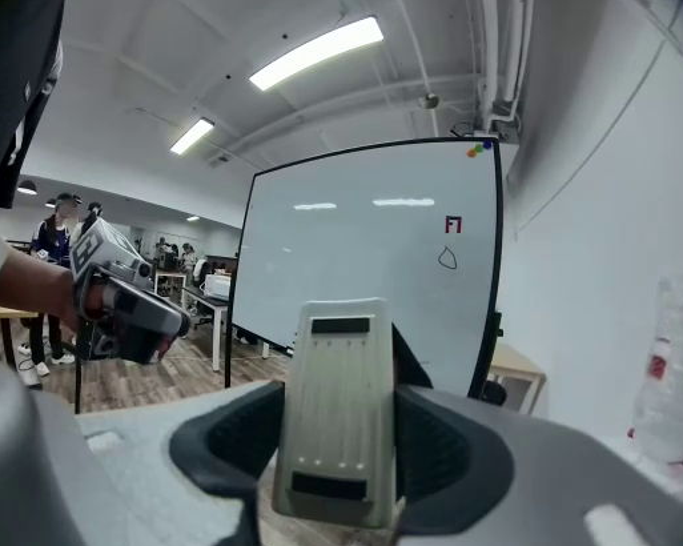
camera to the spot at pixel <477, 208> distance pls
Measure in feet. Answer in a sentence.

It's about 2.0 ft away.

Distance of the spot at pixel <227, 336> from camera < 2 ft? Reply YES or NO.

NO

Work out whether the spot at pixel <385, 394> or the spot at pixel <368, 117> is the more distant one. Answer in a sentence.

The spot at pixel <368, 117>, it's more distant.

Between the spot at pixel <421, 180> and the spot at pixel <477, 208>, what's the distance in feet? Tell me briefly.

Approximately 0.8 ft.

Let me know the depth of the spot at pixel <421, 180>. Measure in feet. Tell me briefly.

Approximately 2.3 ft.

What's the distance from my viewpoint to the spot at pixel <384, 133> in feet? Answer in a sentence.

I'd estimate 10.7 ft.

